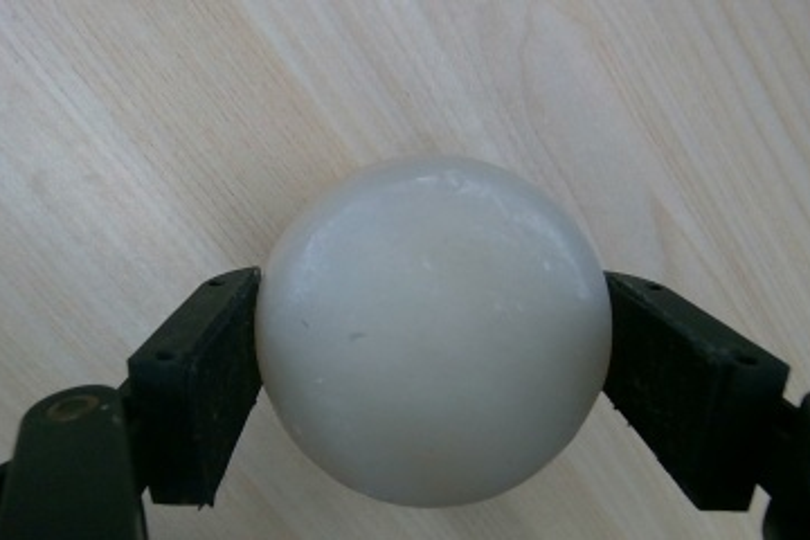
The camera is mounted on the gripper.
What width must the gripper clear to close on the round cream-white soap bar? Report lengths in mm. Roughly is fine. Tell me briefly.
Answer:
Just about 57 mm.
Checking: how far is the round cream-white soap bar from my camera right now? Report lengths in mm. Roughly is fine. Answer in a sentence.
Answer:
It's roughly 75 mm from the lens.
